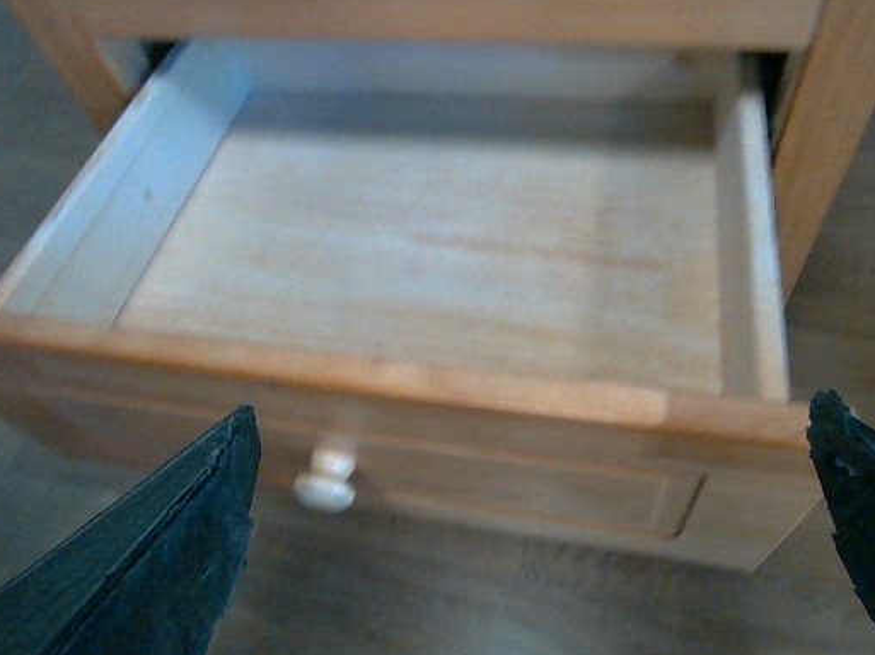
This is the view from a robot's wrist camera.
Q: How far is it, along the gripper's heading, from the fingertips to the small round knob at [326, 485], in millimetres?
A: Something like 118 millimetres.
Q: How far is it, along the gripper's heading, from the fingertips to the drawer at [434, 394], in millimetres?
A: Something like 98 millimetres.
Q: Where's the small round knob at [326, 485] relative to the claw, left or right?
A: Should be left.
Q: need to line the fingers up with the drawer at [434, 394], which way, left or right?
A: My answer: left.
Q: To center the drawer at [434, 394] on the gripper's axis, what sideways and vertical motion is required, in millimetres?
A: It's 20 millimetres to the left and 78 millimetres down.
